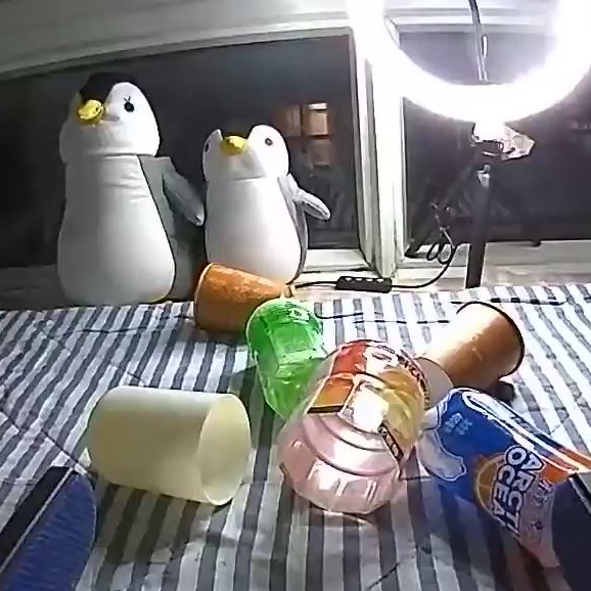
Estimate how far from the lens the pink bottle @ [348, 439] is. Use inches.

14.4

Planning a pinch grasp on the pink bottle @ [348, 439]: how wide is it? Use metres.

0.074

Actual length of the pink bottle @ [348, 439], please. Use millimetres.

117

